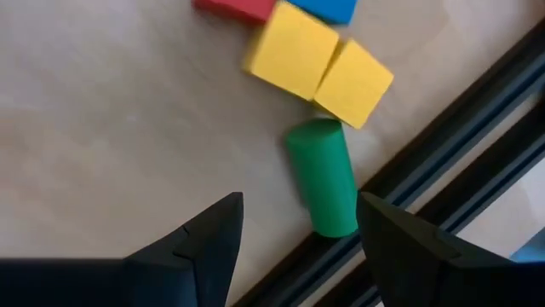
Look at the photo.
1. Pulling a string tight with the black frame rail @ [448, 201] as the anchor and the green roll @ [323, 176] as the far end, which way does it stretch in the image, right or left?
left
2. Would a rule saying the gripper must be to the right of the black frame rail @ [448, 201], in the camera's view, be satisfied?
no
